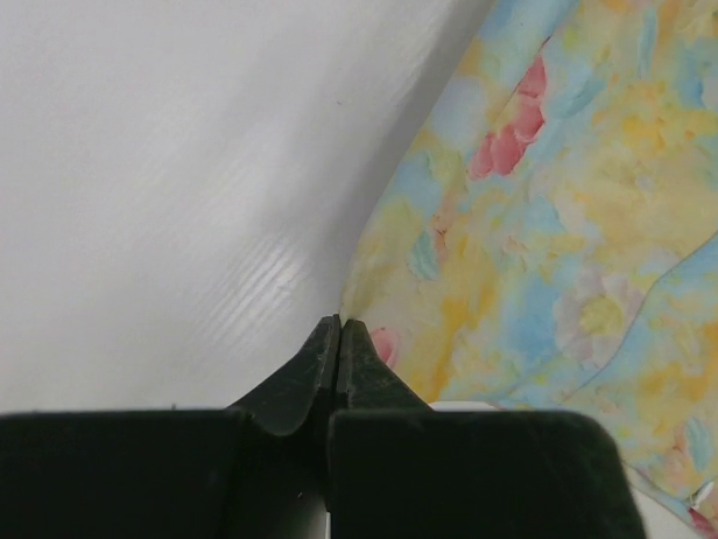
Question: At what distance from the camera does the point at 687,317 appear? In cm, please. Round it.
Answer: Roughly 21cm.

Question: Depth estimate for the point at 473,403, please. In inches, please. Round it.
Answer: I'd estimate 8in.

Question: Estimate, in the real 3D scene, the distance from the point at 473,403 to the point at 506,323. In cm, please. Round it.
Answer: My estimate is 4cm.

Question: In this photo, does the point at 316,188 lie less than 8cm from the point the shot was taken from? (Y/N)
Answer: N

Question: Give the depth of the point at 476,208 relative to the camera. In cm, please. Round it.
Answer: About 19cm from the camera.

